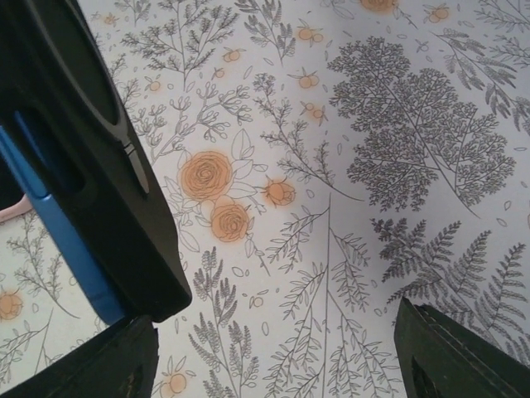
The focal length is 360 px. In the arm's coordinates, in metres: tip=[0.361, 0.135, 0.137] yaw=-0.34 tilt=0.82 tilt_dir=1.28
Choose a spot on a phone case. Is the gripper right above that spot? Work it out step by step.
Phone case: at (7, 213)
Going straight down, the gripper lands at: (300, 337)
Gap right in the picture ≈ -0.210 m
Gap up in the picture ≈ 0.085 m
Picture right, in the arm's axes = (cos(yaw), sin(yaw)) = (cos(-0.34), sin(-0.34)) = (0.943, -0.333)
Picture up, in the arm's axes = (-sin(yaw), cos(yaw)) = (0.333, 0.943)
Move = gap right × picture right + gap up × picture up = -0.210 × (0.943, -0.333) + 0.085 × (0.333, 0.943) = (-0.170, 0.150) m
New position = tip + move = (0.361, 0.135) + (-0.170, 0.150) = (0.191, 0.285) m
Length of the move = √((-0.170)² + 0.150²) = 0.227 m
Lined up (within 0.02 m)? 0.227 ≥ 0.02, so no
